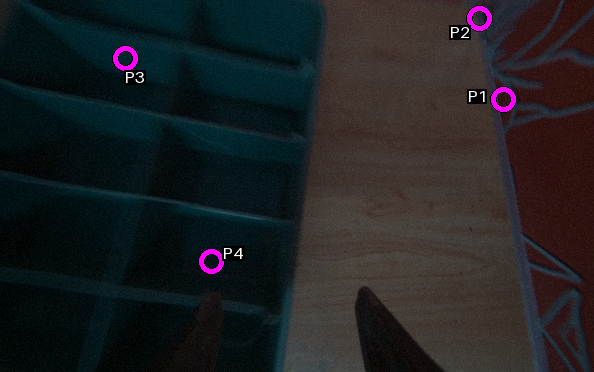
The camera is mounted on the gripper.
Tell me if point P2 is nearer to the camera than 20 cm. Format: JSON {"estimate": false}
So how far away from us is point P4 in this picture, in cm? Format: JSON {"estimate_cm": 21.1}
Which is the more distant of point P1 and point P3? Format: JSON {"estimate": "point P1"}
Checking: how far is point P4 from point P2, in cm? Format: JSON {"estimate_cm": 49.0}
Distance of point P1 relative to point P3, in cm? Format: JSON {"estimate_cm": 51.7}
